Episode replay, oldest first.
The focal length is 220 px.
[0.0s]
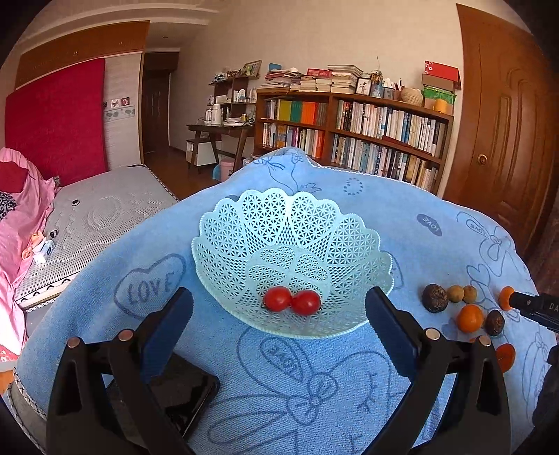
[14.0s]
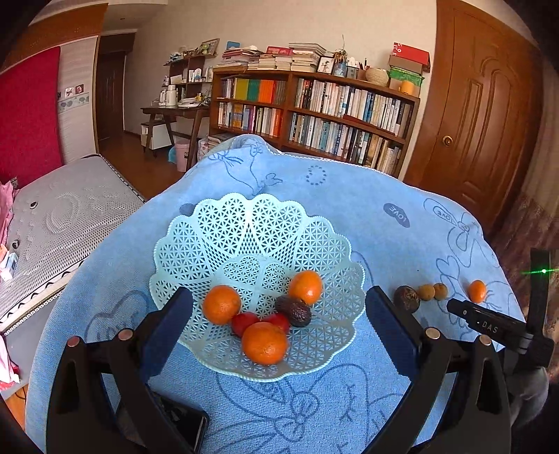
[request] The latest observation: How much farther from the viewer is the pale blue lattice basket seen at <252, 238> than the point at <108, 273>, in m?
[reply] 0.12
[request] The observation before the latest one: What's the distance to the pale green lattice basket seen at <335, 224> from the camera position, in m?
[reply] 0.29
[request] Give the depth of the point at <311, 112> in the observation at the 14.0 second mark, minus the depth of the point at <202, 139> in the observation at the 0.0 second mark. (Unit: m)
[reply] -1.47
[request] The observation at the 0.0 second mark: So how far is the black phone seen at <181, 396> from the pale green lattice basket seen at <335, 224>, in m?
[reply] 0.27
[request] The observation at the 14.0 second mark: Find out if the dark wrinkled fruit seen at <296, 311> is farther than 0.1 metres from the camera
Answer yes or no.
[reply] Yes
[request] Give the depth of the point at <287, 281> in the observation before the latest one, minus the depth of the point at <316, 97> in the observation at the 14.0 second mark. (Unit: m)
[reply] -0.96
